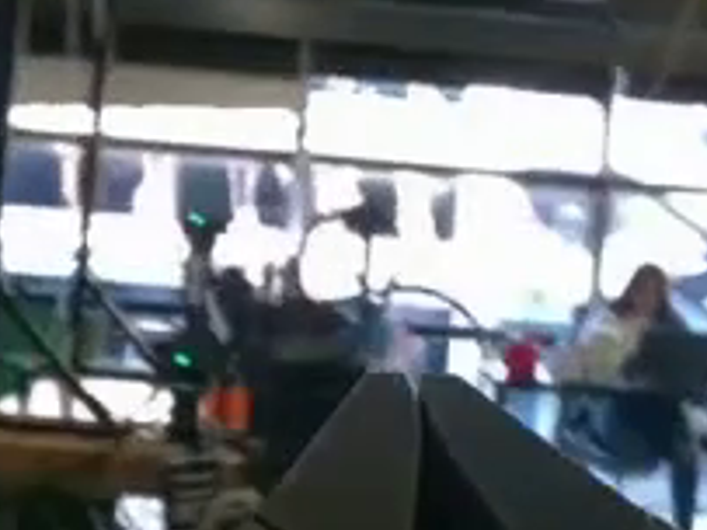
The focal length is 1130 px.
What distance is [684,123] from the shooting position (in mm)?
4382

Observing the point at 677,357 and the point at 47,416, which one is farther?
the point at 677,357

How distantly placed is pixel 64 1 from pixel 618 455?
2.698 m

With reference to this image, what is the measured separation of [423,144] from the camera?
4.254m

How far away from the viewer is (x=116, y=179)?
157.53 inches

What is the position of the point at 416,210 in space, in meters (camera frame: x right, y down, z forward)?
(0.233, -0.205, 4.260)

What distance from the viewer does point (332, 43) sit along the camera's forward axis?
4196 mm

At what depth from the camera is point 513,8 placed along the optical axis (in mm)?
4271

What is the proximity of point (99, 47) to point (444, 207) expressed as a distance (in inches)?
54.56

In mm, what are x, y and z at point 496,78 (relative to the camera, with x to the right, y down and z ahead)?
(536, -705, 4281)

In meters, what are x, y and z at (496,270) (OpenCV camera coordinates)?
(0.540, 0.016, 4.330)

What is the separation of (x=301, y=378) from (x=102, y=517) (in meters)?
1.149

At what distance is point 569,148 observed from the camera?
4335 millimetres

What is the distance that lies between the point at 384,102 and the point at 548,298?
3.195 ft

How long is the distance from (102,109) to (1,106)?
1.375 feet

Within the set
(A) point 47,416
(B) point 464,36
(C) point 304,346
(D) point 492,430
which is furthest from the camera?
(B) point 464,36

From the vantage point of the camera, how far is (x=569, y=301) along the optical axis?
4382mm

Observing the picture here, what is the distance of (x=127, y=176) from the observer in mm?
4008

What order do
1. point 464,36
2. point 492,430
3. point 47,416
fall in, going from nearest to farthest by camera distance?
point 492,430 < point 47,416 < point 464,36

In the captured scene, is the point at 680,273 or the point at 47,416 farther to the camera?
the point at 680,273

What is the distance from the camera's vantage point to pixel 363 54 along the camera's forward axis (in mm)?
4215

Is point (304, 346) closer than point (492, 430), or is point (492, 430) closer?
point (492, 430)

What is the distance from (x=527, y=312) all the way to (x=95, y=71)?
183.0cm
